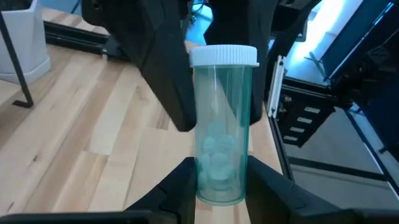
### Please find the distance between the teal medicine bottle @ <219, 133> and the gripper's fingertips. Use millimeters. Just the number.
27

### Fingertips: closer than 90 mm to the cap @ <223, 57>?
yes

